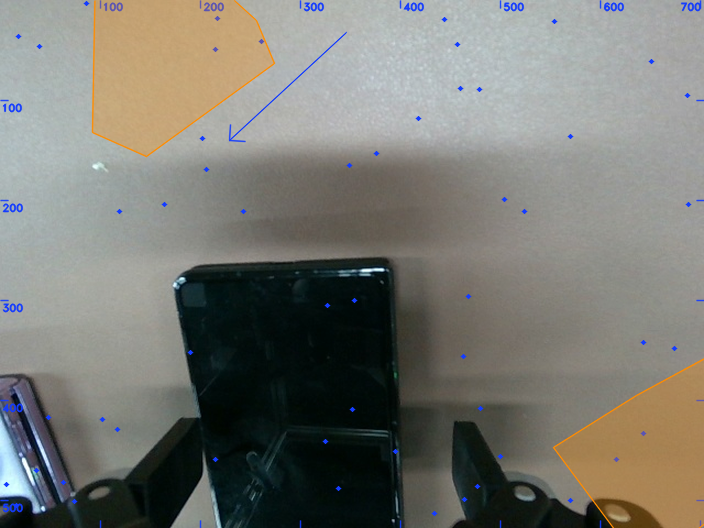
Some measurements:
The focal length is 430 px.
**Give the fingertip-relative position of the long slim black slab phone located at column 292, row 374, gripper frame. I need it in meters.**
Left 0.010 metres, up 0.031 metres and back 0.025 metres.

